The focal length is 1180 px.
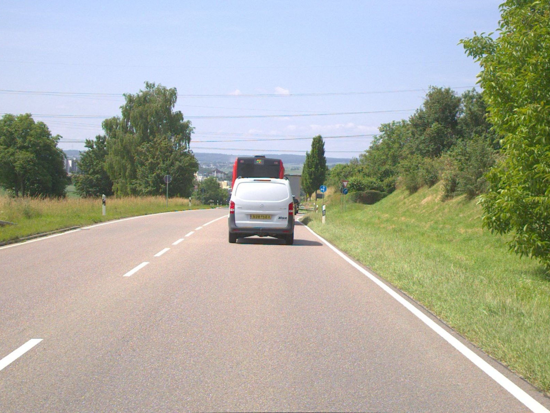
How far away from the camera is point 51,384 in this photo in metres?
9.03

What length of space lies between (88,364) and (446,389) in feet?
10.1

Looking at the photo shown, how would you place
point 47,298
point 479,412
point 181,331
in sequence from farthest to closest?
point 47,298
point 181,331
point 479,412

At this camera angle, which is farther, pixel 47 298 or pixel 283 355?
pixel 47 298

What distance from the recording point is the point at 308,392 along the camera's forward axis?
28.7ft

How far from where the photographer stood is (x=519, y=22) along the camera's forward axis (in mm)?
21143

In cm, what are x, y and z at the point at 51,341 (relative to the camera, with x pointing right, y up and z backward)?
(-218, -130, -1149)

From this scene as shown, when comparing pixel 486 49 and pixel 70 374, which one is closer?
pixel 70 374

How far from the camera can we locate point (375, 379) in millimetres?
9493

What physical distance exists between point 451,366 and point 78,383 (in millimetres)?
3271

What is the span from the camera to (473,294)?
1544cm

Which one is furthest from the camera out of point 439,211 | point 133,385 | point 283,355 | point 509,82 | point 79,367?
point 439,211

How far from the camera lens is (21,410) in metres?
7.97

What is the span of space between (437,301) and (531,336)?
4388 millimetres

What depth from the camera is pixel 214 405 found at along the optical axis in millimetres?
8364

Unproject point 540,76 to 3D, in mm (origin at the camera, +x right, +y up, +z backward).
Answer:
(4318, 2093, -19108)

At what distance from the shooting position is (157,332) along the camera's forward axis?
12367 millimetres

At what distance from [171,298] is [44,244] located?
1383 centimetres

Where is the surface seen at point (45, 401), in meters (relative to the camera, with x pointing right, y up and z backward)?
(-1.63, -1.38, -8.41)

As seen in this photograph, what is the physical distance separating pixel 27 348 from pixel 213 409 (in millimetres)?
3357

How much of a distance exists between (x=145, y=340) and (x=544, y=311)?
499 centimetres

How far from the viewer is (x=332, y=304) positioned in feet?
51.4
